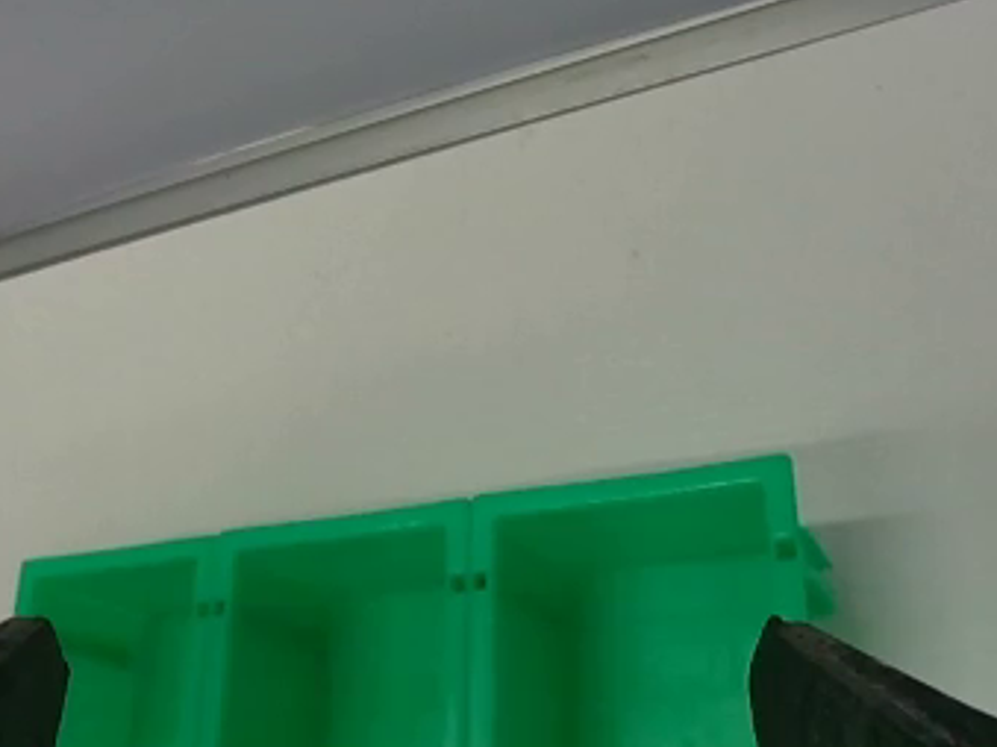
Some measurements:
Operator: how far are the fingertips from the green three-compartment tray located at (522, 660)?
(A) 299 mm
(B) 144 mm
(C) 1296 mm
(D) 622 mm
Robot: A
